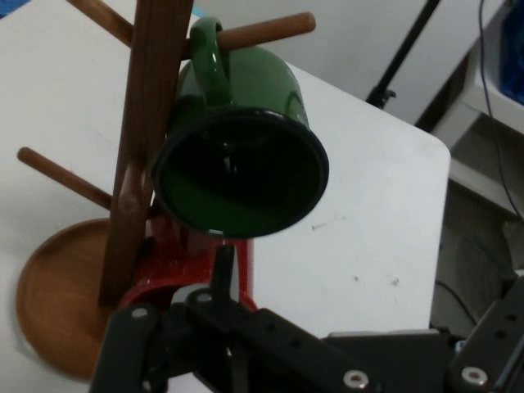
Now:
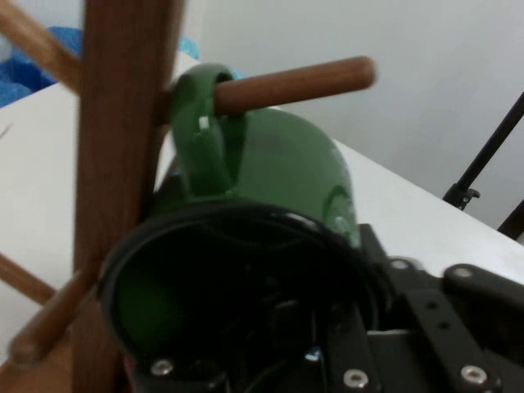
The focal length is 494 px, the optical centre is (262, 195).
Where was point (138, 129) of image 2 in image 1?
[171, 65]
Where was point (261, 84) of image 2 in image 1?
[246, 32]
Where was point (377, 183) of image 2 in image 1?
[311, 91]
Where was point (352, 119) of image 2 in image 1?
hidden
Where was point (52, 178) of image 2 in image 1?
[31, 107]
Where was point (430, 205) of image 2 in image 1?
[355, 106]
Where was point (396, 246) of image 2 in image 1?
[329, 143]
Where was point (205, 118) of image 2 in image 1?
[214, 54]
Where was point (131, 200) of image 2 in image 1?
[163, 112]
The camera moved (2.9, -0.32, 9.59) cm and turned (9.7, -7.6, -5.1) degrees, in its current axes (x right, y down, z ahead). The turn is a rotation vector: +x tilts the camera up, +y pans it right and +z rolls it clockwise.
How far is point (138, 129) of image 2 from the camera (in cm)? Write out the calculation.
Same point in image 1: (171, 65)
Lens distortion: small
With the camera's turn undone = (171, 65) rotated by (-9.7, 7.6, 5.1) degrees = (247, 148)
Parallax in x = 247 - 138 = 109 px
Pixels from centre = 247 - 262 = -15 px
Depth = (focal length * move right - pixels from centre * move ahead) / parallax = (494 * 2.9 - (-15) * 9.59) / 109 = (1432.6 - (-143.85)) / 109 = 1576.45 / 109 = 14.5 cm
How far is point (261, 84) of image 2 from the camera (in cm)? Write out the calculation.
Same point in image 1: (246, 32)
Lens distortion: small
With the camera's turn undone = (246, 32) rotated by (-9.7, 7.6, 5.1) degrees = (322, 122)
Parallax in x = 322 - 261 = 61 px
Pixels from centre = 322 - 262 = 60 px
Depth = (focal length * move right - pixels from centre * move ahead) / parallax = (494 * 2.9 - 60 * 9.59) / 61 = (1432.6 - 575.4) / 61 = 857.2 / 61 = 14.1 cm
